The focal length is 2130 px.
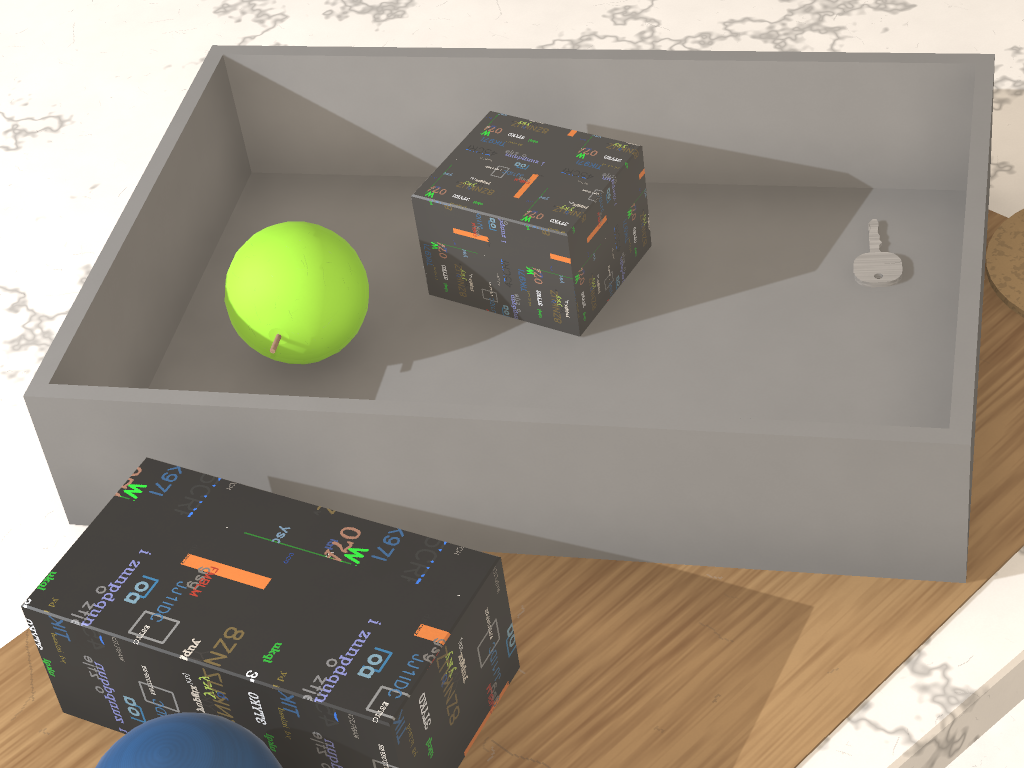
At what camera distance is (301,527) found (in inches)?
32.02

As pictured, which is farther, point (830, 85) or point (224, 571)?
point (830, 85)

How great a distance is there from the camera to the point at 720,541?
85.0cm

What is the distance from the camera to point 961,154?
3.300ft

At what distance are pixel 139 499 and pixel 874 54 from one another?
40.0 centimetres

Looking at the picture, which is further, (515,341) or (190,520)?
(515,341)

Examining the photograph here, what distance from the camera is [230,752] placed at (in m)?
0.730

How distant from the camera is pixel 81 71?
47.30 inches

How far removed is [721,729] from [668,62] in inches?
13.71

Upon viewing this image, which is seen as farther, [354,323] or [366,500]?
[354,323]

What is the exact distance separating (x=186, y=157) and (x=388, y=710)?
0.368 m

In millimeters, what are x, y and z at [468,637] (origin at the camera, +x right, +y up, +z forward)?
(-16, -93, 780)

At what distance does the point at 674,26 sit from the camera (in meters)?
1.165

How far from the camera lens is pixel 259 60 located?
41.37 inches

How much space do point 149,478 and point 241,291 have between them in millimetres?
130

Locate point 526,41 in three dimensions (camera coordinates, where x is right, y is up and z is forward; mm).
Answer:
(8, 188, 1171)

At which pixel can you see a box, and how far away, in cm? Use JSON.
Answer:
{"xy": [275, 624], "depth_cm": 77.7}

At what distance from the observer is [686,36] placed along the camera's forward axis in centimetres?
115.6
